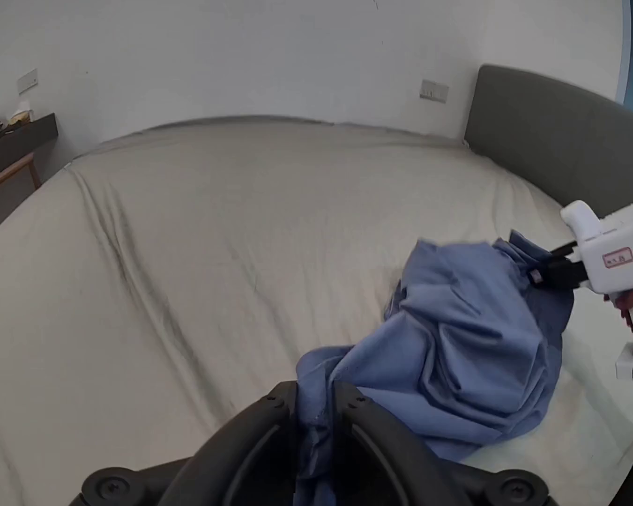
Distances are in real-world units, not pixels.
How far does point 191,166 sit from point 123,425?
623 millimetres

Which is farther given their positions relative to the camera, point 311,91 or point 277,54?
point 311,91

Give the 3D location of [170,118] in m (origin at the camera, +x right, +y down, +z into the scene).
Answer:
(-0.686, -0.652, 1.047)

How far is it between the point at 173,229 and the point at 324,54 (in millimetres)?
1109

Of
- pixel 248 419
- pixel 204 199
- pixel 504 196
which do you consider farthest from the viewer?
pixel 504 196

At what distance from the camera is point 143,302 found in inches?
10.66

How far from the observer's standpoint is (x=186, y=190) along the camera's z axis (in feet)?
1.683

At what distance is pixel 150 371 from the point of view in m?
0.205

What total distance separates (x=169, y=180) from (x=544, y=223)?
3.310 feet

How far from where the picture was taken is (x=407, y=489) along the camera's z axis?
0.135 ft

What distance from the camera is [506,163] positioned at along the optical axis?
1.050 metres

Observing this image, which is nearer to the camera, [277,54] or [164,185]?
[164,185]

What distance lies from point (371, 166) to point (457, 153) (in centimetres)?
63.7

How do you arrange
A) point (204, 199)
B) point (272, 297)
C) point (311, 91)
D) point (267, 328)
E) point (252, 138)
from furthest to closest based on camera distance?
1. point (311, 91)
2. point (252, 138)
3. point (204, 199)
4. point (272, 297)
5. point (267, 328)

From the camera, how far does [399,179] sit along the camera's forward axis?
645 mm

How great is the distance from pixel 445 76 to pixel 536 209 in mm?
943

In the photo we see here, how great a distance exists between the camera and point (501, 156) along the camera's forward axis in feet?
3.527

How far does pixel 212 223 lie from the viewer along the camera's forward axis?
0.415 meters

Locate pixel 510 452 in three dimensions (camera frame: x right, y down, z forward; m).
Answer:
(0.182, 0.181, 0.155)

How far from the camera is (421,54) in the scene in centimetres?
105.5

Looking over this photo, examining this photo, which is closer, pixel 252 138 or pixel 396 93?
pixel 252 138

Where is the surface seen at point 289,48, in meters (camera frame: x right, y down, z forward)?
(-0.118, -0.926, 0.974)

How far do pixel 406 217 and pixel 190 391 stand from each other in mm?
449
